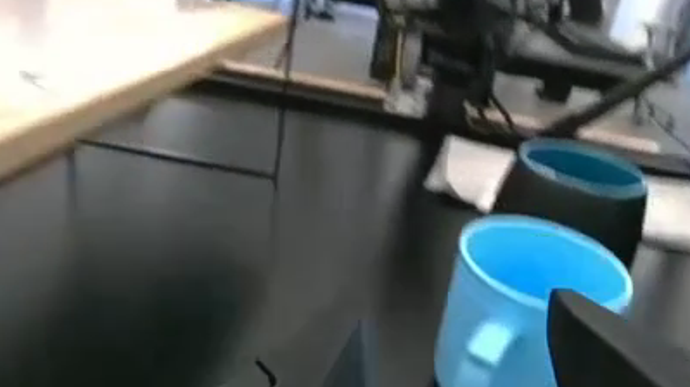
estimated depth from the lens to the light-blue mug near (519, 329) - 9.5 inches
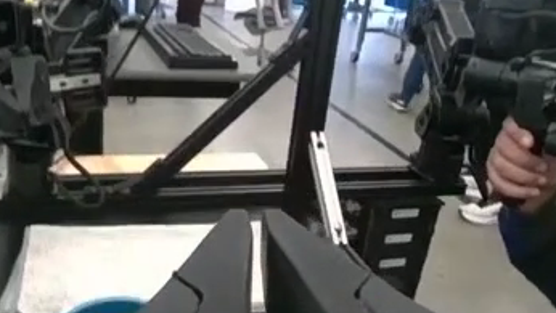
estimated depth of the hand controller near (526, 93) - 27.7 inches
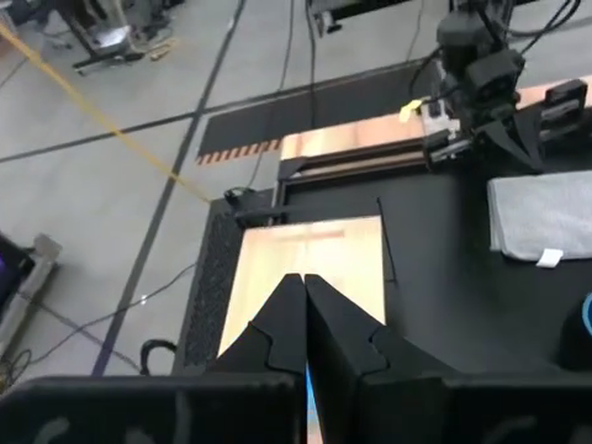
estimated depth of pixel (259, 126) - 102.4 inches
